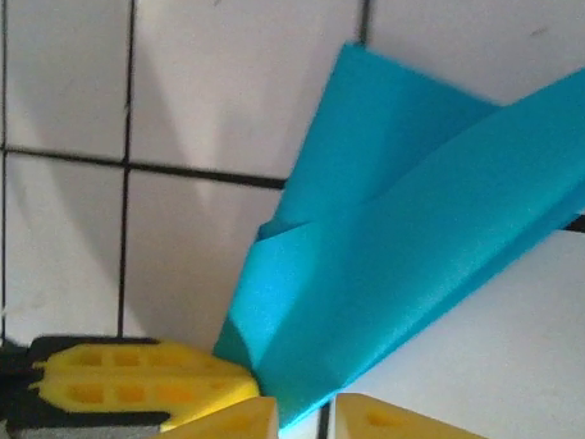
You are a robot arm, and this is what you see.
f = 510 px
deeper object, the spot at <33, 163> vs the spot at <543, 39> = The spot at <33, 163>.
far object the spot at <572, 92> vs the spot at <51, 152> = The spot at <51, 152>.
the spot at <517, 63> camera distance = 115 mm.
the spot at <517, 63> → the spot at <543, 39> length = 7 mm.
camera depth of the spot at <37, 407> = 127 mm.
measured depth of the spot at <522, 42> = 115 mm.
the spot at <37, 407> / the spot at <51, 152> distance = 137 mm.
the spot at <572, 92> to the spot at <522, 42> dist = 18 mm.
